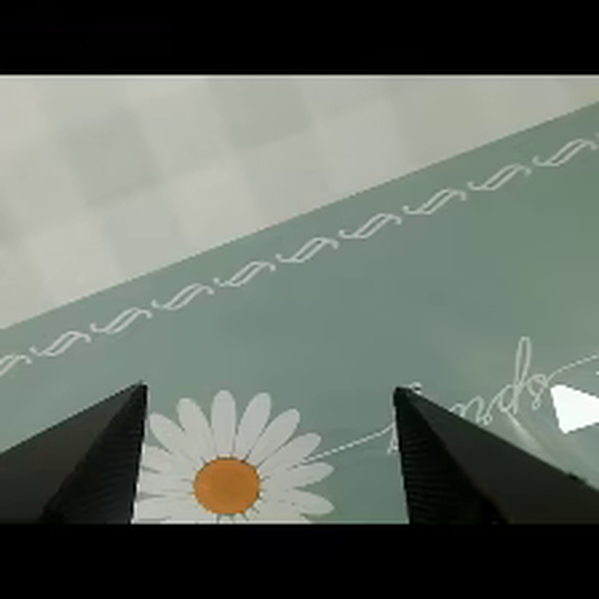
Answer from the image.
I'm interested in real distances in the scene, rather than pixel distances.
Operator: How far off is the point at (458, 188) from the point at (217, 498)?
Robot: About 216 mm.
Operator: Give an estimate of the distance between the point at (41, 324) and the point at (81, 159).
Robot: About 88 mm.
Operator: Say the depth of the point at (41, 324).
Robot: About 334 mm.
